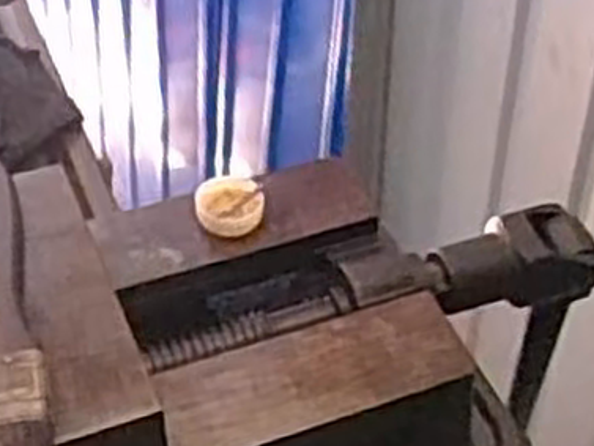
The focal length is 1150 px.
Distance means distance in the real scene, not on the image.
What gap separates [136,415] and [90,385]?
2.3 centimetres

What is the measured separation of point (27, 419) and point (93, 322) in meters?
0.058

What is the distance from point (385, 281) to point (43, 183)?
0.165 m

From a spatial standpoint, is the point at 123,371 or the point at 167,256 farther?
the point at 167,256

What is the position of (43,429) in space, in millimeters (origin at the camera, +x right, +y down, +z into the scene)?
(-91, 74, 411)

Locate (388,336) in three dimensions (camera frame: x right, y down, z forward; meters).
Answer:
(0.040, 0.050, 0.508)

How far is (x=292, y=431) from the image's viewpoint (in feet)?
1.556

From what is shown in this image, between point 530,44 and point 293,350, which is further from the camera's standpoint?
point 530,44

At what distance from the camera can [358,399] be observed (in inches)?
19.13

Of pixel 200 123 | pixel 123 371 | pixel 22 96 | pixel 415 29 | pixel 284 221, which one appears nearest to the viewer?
pixel 123 371

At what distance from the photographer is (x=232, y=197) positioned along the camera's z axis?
0.558m

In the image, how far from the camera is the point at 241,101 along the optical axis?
2.207 metres

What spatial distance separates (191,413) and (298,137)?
1.734m

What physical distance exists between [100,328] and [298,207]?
0.138 m

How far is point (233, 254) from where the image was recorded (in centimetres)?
54.4

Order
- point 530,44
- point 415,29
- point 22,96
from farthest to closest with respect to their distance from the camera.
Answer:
1. point 415,29
2. point 530,44
3. point 22,96

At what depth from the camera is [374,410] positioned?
1.597ft

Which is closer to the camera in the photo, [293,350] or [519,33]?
[293,350]

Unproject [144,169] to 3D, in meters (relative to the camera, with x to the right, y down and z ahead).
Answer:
(-0.295, -0.103, 2.228)

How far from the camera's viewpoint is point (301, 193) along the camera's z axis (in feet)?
1.855

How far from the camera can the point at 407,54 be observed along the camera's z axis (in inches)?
50.45

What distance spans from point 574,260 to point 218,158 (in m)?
1.690

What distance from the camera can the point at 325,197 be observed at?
565 millimetres
